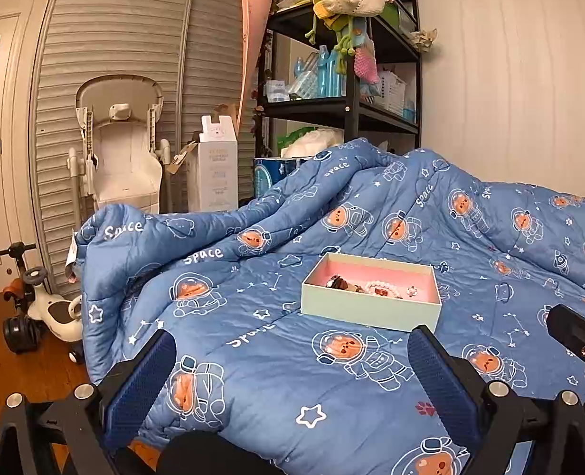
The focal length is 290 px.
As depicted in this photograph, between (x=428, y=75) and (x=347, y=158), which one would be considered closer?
(x=347, y=158)

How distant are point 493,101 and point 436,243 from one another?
1.140 m

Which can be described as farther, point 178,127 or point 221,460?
point 178,127

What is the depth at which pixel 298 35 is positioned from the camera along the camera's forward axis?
3.921 ft

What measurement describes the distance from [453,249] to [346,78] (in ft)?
2.201

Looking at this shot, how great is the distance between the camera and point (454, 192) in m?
0.644

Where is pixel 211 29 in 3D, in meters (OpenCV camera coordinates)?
(-0.524, -1.352, 1.482)

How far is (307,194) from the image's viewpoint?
66.2cm

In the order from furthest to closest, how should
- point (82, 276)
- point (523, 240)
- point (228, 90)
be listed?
point (228, 90), point (523, 240), point (82, 276)

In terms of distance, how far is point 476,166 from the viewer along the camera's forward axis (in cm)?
130.4

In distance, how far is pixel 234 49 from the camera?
1.670 m

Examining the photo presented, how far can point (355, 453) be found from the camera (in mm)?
189

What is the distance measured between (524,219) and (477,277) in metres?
0.238

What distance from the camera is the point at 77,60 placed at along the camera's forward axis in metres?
0.960

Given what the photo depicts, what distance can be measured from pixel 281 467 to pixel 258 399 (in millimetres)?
73

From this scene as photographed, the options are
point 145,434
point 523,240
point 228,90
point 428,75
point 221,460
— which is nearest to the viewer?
point 221,460

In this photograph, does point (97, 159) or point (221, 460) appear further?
point (97, 159)

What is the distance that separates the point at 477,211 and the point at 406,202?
7.94 inches

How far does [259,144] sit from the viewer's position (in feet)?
4.100

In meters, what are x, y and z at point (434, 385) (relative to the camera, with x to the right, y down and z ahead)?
(0.050, 0.051, 0.083)

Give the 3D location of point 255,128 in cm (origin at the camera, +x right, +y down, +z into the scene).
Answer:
(-16.3, -48.5, 122.4)

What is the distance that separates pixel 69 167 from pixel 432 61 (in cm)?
196.1

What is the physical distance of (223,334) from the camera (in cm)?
33.5
